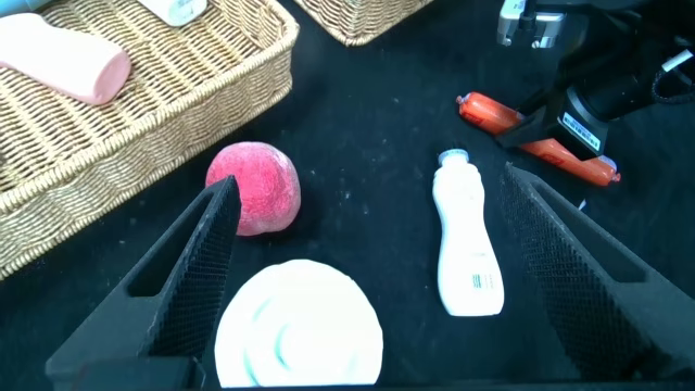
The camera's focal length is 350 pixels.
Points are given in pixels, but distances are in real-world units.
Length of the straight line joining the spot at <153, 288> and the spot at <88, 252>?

227 millimetres

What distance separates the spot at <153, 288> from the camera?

77 millimetres

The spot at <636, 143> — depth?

385 millimetres

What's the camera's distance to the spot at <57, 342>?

227 millimetres

